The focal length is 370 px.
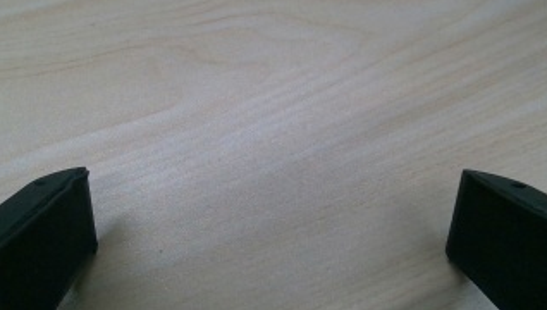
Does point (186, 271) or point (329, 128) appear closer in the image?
point (186, 271)

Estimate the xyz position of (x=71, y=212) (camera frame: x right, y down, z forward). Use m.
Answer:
(-0.043, 0.012, 0.075)

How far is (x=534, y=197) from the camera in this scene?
0.234 feet

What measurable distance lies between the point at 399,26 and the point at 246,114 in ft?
0.221

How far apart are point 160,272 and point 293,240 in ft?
0.119

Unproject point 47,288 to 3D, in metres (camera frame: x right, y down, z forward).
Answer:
(-0.044, 0.026, 0.067)

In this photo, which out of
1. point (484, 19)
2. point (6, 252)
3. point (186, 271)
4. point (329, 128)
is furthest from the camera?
point (484, 19)

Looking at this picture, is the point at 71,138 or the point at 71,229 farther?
the point at 71,138

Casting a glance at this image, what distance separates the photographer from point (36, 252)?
6.4 cm

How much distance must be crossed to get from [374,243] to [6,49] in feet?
0.447

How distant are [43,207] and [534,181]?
0.130 meters

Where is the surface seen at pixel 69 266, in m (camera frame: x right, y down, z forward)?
(-0.043, 0.024, 0.075)

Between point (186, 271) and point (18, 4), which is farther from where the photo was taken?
point (18, 4)

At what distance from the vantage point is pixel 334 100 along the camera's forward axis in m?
0.123

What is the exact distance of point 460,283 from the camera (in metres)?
0.100

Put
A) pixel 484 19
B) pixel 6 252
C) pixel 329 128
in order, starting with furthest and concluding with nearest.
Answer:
pixel 484 19 > pixel 329 128 > pixel 6 252

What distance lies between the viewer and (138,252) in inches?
3.78

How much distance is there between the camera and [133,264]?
0.310 ft

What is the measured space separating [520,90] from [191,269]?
0.120m

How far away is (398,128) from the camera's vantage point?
12.1 centimetres

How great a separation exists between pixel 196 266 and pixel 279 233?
0.024m

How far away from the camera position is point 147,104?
11.7 cm

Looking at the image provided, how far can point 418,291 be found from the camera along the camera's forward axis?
0.098 m
